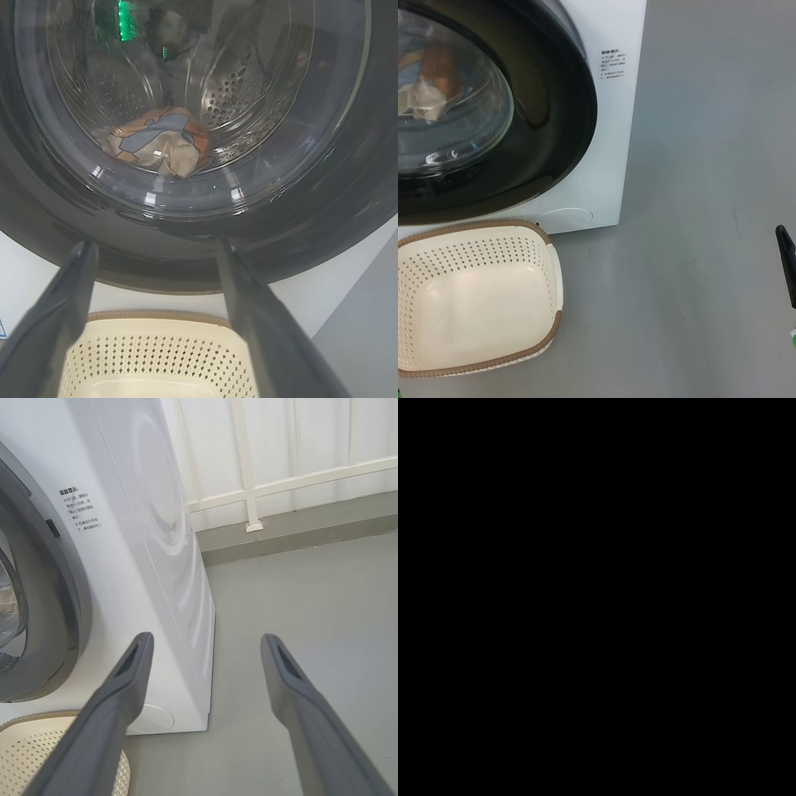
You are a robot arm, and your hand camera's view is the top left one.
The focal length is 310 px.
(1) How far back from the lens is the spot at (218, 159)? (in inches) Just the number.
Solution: 15.7
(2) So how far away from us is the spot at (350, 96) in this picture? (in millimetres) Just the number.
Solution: 271
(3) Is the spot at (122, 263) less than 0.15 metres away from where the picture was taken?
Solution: nope
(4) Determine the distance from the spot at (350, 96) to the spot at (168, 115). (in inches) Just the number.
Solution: 7.8
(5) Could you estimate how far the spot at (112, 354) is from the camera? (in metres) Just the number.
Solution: 0.435
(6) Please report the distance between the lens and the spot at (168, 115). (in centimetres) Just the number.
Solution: 37.5
